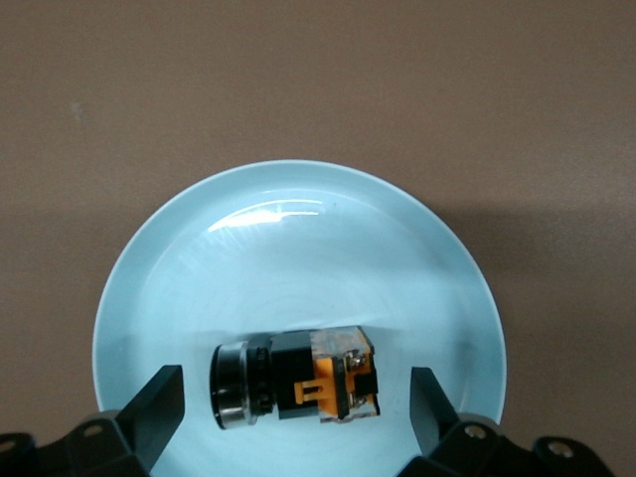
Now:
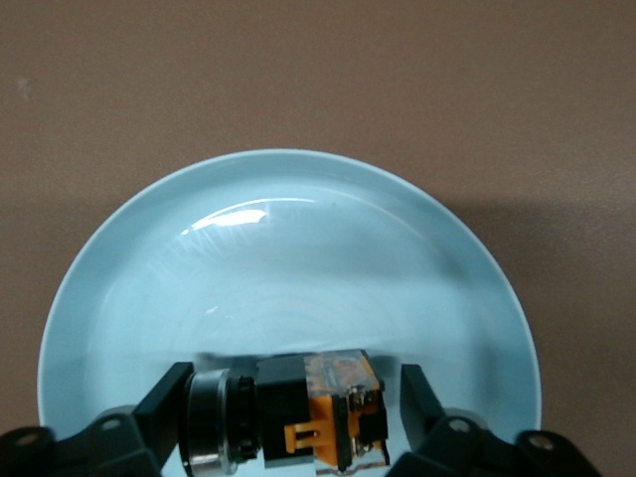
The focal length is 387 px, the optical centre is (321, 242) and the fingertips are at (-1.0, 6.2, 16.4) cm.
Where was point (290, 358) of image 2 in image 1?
[298, 333]
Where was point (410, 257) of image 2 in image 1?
[401, 250]
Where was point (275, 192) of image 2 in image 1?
[286, 194]
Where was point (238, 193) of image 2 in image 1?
[254, 196]
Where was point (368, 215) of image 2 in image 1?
[364, 214]
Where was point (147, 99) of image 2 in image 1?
[177, 118]
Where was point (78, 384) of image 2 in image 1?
[123, 357]
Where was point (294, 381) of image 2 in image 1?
[301, 349]
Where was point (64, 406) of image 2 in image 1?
[113, 375]
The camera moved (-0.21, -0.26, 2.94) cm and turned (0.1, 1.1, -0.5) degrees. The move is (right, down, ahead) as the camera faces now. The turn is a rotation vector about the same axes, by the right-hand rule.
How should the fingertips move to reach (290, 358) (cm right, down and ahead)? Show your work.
Same point in image 1: (298, 333)
Lens distortion: small
Corrected for the turn = (298, 333) rotated by (-0.1, -1.1, 0.5) degrees = (290, 334)
Shift in y = 334 - 358 = -24 px
Pixels from centre = 334 - 242 = 92 px
Depth = (focal length * move down - pixels from centre * move ahead) / shift = (387 * (-0.26) - 92 * 2.94) / (-24) = (-100.62 - 270.48) / (-24) = -371.1 / (-24) = 15.5 cm
Right of the camera = (x - centre x) * depth / focal length = (290 - 321) * 15.5 / 387 = -1.2 cm
Down from the camera = (y - centre y) * depth / focal length = (358 - 242) * 15.5 / 387 = 4.6 cm
Offset = (right, down, depth) - fingertips = (-1.2, 4.6, 15.5) - (-1.0, 6.2, 16.4) = (-0.2, -1.6, -0.9) cm
Between the fingers? maybe
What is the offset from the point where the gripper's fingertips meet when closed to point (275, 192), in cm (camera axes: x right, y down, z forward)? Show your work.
Same point in image 1: (286, 194)
Lens distortion: small
Corrected for the turn = (286, 194) rotated by (-0.1, -1.1, 0.5) degrees = (279, 194)
Shift in x = 279 - 275 = 4 px, too small to triangulate
Depth by eye ~ 14.6 cm
Right of the camera = (x - centre x) * depth / focal length = (275 - 321) * 14.6 / 387 = -1.7 cm
Down from the camera = (y - centre y) * depth / focal length = (192 - 242) * 14.6 / 387 = -1.9 cm
Offset = (right, down, depth) - fingertips = (-1.7, -1.9, 14.6) - (-1.0, 6.2, 16.4) = (-0.7, -8.1, -1.8) cm
Between the fingers? no
